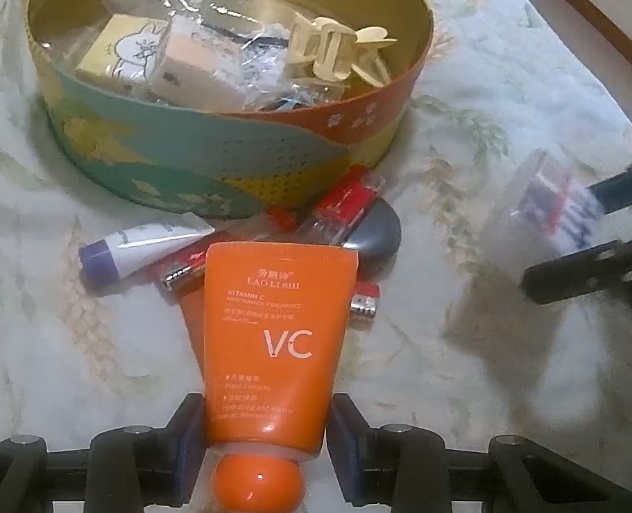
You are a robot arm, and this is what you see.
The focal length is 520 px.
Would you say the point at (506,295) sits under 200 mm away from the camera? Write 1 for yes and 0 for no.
0
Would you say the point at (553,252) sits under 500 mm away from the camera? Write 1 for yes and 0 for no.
1
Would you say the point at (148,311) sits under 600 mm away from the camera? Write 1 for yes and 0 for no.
1
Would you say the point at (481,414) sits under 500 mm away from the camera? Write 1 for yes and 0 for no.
1
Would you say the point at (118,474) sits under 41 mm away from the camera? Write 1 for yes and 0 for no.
0
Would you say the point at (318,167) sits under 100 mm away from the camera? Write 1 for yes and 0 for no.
0
